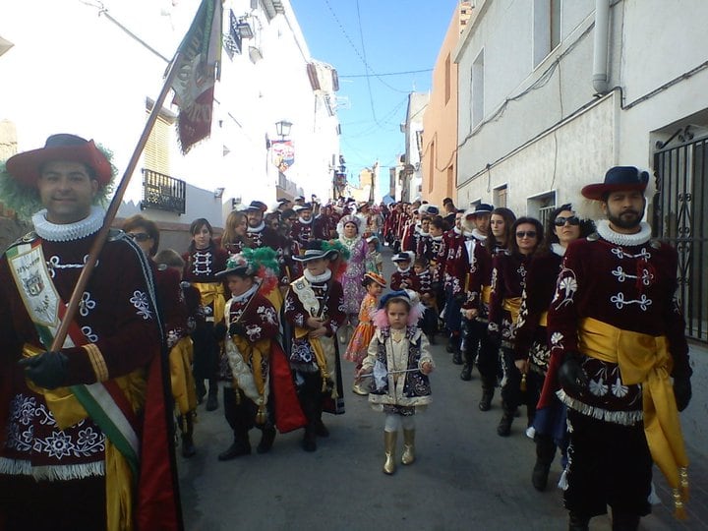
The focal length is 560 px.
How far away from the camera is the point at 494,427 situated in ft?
16.9

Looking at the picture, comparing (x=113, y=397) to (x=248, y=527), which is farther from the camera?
(x=248, y=527)

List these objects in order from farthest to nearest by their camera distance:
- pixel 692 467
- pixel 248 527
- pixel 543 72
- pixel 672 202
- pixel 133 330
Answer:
pixel 543 72, pixel 672 202, pixel 692 467, pixel 248 527, pixel 133 330

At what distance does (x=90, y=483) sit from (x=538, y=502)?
283cm

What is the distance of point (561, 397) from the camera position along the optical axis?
3.16 m

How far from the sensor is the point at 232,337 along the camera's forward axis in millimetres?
4523

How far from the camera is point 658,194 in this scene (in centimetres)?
521

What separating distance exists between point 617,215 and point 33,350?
2.90 metres

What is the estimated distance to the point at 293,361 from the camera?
482 cm

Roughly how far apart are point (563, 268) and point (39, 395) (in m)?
2.64

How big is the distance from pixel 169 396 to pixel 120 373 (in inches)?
11.8

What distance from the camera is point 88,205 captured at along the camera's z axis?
239 centimetres

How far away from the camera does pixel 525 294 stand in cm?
405

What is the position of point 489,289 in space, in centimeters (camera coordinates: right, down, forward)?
(139, 25, 575)

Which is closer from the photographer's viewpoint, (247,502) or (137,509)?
(137,509)

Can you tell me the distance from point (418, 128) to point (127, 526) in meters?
42.4

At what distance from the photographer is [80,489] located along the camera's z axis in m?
2.28

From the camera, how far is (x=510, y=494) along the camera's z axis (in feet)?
12.8

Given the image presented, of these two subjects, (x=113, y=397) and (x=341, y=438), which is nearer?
(x=113, y=397)

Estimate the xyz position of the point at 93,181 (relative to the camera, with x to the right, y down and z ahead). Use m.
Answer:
(-1.13, -0.36, 2.43)

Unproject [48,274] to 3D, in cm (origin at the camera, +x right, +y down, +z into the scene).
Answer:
(-123, 4, 227)

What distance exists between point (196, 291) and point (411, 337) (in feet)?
7.33

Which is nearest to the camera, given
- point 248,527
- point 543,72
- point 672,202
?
point 248,527
